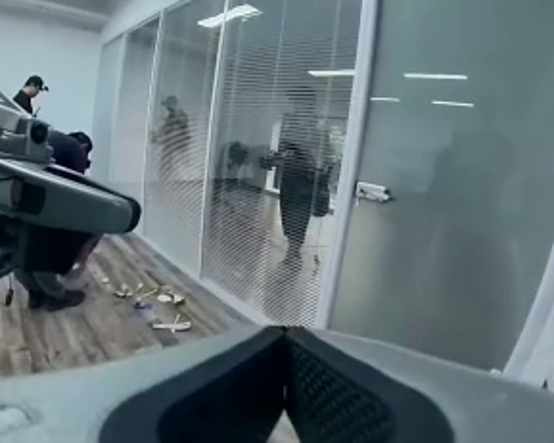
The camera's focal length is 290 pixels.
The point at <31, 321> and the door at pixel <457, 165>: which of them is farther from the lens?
point at <31, 321>
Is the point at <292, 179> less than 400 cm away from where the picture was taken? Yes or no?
yes
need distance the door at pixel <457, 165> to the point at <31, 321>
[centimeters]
236.9
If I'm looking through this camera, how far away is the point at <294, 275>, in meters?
1.646
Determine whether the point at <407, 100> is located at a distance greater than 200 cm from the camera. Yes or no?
no
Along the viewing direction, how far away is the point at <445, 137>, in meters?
1.035
